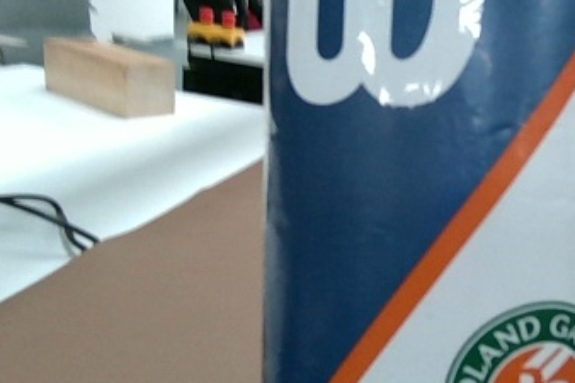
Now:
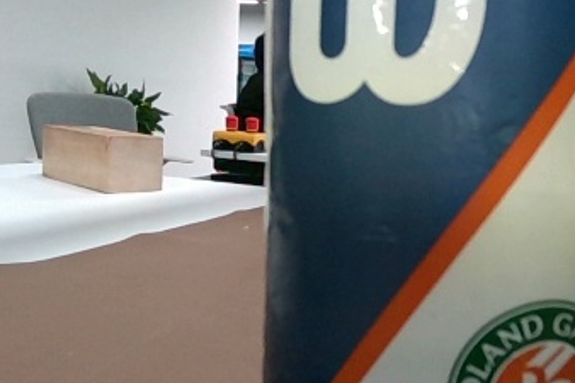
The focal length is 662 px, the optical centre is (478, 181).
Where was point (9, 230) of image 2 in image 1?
[73, 179]
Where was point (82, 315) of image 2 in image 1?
[215, 300]
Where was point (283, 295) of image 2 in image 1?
on the gripper
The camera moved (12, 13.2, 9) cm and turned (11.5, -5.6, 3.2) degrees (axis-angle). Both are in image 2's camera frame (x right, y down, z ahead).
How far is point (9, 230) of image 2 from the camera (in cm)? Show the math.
Match in image 1: (73, 179)
Lens distortion: too large to triangulate
Estimated depth: about 74.0 cm
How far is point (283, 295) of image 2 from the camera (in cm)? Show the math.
Match in image 1: it moves with the camera, so can't triangulate
Estimated depth: about 10.7 cm
